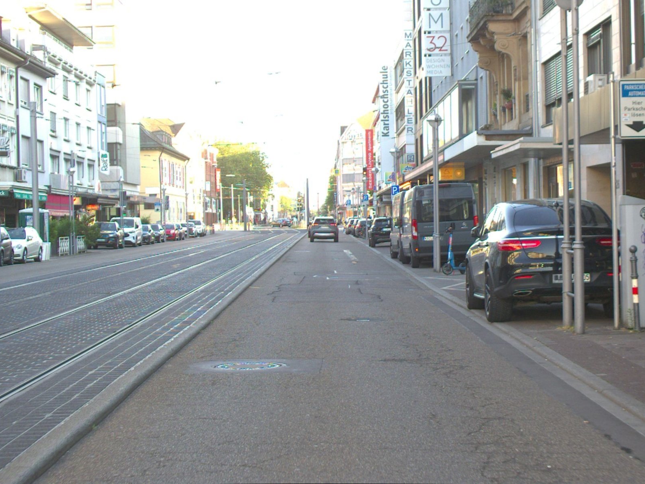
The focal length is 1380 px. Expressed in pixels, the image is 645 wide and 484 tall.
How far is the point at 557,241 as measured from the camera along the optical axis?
61.1ft

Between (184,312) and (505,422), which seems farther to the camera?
(184,312)

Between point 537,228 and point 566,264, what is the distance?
28.0 inches

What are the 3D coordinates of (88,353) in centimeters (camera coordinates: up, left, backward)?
(-122, 257, -1520)

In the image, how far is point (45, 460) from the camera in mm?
8361

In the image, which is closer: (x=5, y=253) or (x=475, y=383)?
(x=475, y=383)

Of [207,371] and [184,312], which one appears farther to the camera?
[184,312]

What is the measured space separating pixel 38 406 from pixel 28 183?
189ft

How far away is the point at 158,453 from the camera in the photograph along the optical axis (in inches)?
353

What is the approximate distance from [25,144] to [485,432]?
6653cm

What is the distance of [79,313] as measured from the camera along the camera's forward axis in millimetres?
22009

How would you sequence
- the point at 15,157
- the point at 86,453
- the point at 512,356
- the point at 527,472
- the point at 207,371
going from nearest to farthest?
the point at 527,472 < the point at 86,453 < the point at 207,371 < the point at 512,356 < the point at 15,157

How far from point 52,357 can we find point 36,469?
6.85 meters

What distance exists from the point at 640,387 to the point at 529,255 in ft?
21.7

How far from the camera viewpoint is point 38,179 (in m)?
74.3

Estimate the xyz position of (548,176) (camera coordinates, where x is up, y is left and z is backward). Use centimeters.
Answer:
(198, -687, -4206)

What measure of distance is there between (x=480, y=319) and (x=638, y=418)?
9.85m

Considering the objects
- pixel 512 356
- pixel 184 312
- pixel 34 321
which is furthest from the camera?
pixel 184 312

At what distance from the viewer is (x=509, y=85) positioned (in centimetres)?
5021

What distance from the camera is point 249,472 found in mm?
8414

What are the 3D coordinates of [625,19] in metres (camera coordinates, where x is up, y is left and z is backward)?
(4.94, -6.80, -30.94)

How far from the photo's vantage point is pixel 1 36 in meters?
66.4

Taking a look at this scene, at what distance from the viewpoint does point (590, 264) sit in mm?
16882
